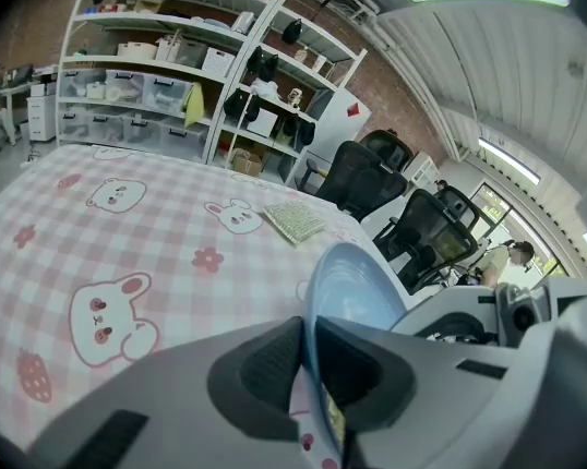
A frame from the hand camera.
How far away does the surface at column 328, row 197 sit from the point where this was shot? 1.03m.
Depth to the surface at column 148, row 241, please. 0.15m.
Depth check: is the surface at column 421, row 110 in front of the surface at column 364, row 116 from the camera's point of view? No.
